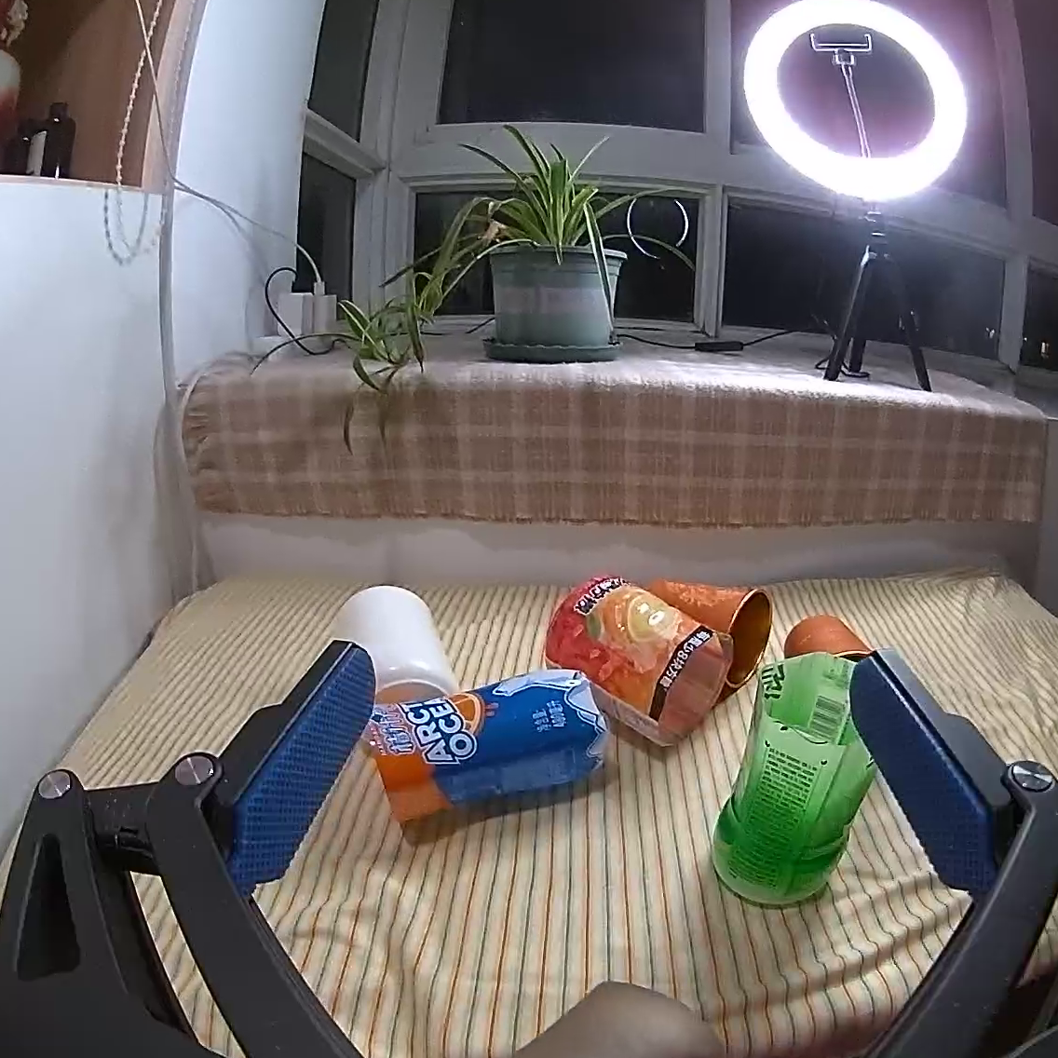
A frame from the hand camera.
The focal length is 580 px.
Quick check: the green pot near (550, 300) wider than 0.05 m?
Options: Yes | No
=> Yes
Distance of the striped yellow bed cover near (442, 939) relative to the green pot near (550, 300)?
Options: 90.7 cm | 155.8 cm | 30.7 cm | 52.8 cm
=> 52.8 cm
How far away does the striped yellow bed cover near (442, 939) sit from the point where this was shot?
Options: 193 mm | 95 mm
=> 193 mm
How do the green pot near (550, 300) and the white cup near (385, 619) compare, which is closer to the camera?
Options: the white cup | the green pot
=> the white cup
